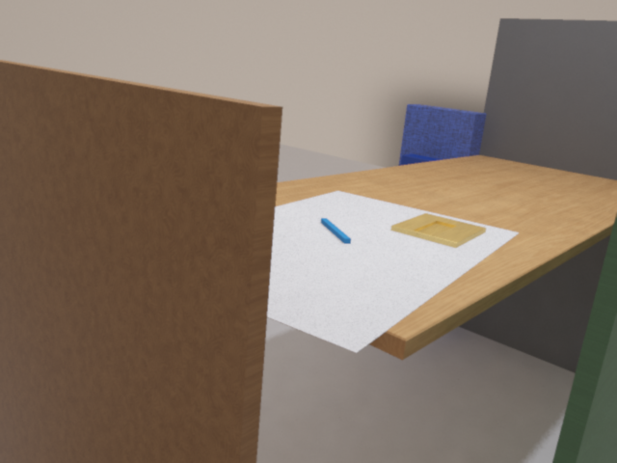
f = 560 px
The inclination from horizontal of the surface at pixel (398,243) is 0 deg.
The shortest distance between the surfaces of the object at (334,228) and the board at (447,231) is 116 millimetres.
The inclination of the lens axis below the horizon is 17 deg.
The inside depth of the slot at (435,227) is 6 millimetres.
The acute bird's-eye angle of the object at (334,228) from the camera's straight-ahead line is 19 deg.
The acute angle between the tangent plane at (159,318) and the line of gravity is 0 deg.
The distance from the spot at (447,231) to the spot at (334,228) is 230 millimetres.
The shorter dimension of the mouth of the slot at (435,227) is 45 millimetres.
